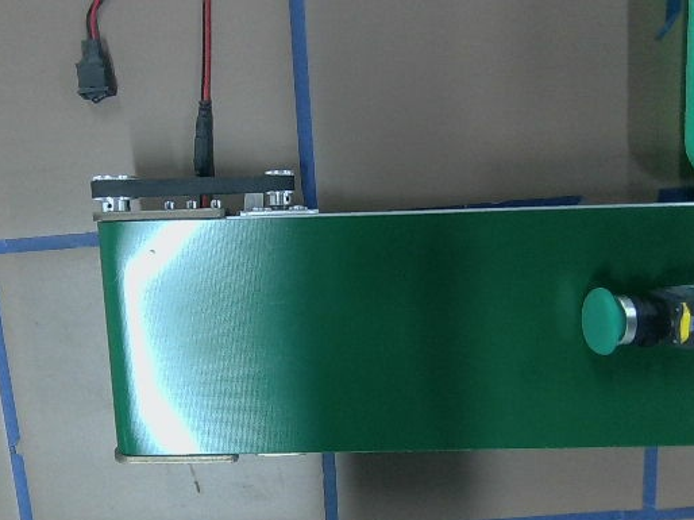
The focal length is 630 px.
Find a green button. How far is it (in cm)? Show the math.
Location: (604, 318)
Opposite edges: (604, 289), (604, 354)
Size in the image = 354 - 289 = 65 px
Real size ≈ 3.7 cm
Depth = focal length * real size / size in the image = 630 * 3.7 / 65 = 35.9 cm
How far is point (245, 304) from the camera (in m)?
0.38
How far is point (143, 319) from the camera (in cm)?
38.4
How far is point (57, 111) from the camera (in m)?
0.43
